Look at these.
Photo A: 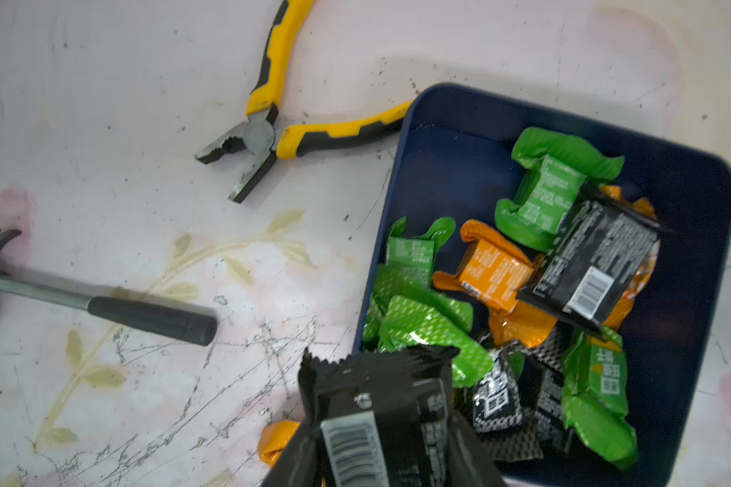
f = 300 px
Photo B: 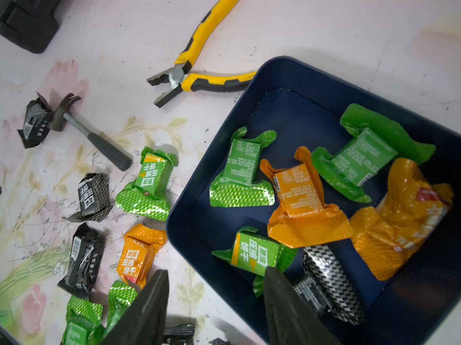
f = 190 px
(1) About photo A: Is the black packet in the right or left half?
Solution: Right.
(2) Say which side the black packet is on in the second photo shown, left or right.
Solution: Left.
